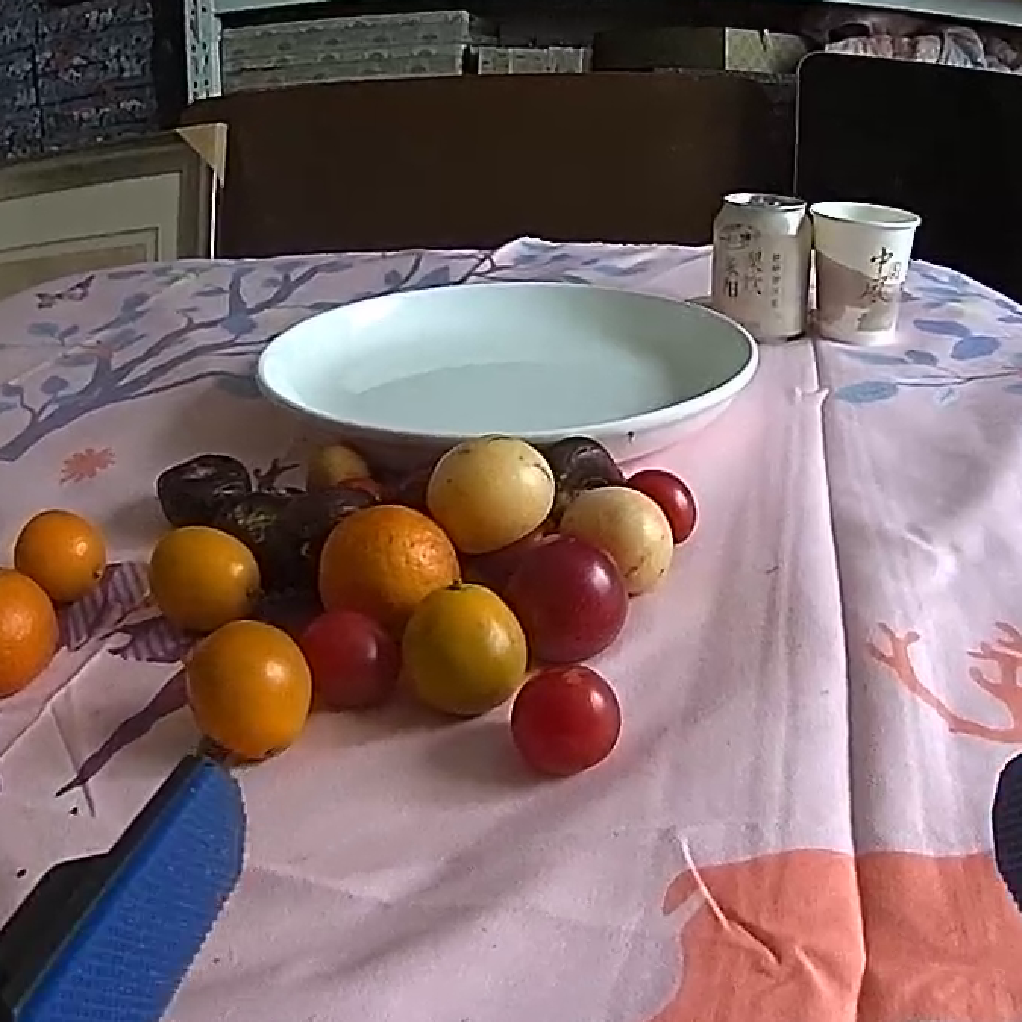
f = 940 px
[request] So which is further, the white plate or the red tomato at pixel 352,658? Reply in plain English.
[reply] Looks like the white plate.
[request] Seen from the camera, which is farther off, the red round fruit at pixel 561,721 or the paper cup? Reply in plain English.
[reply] I'd go with the paper cup.
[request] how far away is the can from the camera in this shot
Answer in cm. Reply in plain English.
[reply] It's roughly 56.4 cm from the lens.
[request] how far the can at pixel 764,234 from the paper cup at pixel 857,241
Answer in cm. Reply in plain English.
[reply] I'd say 5.8 cm.
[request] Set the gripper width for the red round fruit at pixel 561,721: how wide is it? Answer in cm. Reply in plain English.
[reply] Around 2.9 cm, I'd say.
